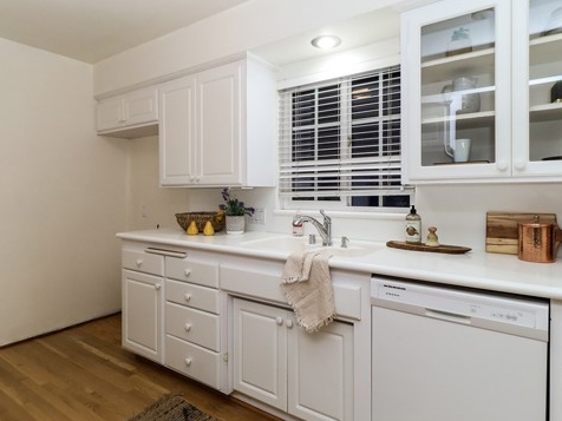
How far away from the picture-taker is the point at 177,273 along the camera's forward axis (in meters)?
2.21

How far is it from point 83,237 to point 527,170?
141 inches

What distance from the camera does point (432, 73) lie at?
164 cm

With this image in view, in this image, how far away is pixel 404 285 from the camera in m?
1.36

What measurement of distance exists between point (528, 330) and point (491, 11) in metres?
1.33

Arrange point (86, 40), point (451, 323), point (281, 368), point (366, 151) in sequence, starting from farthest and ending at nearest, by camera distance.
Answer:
point (86, 40) > point (366, 151) > point (281, 368) > point (451, 323)

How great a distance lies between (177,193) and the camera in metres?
3.32

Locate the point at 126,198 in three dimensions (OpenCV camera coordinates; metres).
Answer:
(-1.65, -0.12, 3.73)

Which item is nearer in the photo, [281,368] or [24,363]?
[281,368]

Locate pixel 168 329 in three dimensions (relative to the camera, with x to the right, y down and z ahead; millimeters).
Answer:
(-745, 793, 2269)

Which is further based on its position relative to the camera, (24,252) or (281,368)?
(24,252)

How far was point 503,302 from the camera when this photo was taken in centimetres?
115

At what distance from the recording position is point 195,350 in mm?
2103

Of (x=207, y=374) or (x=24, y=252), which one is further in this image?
(x=24, y=252)

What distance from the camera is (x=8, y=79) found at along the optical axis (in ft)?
9.50

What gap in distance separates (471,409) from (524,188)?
106cm

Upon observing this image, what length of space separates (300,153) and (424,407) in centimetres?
176

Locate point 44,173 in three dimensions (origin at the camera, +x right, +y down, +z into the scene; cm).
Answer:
(-208, -32, 310)

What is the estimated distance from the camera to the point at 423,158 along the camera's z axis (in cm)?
165

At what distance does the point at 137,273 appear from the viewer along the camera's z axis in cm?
248

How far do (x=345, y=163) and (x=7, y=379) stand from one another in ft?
8.89

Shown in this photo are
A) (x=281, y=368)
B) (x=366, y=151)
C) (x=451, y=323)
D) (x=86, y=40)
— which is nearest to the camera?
(x=451, y=323)

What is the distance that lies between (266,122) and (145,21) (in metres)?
1.14
